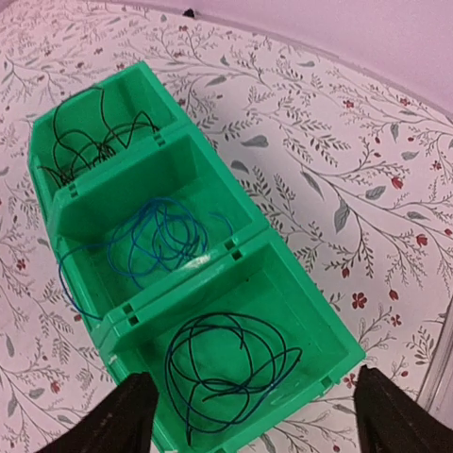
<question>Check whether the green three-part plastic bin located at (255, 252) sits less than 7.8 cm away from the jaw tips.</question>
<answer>No.</answer>
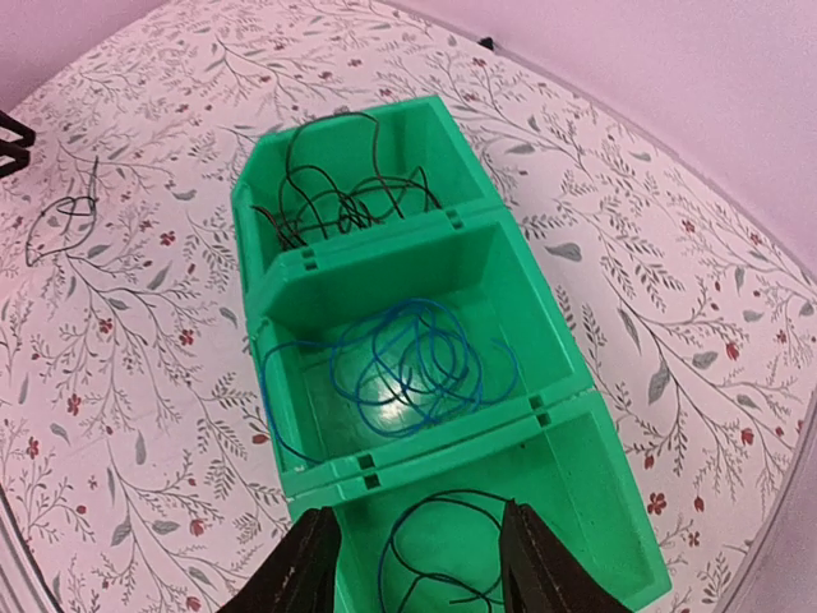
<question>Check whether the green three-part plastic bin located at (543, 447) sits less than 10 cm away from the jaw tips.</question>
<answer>No.</answer>
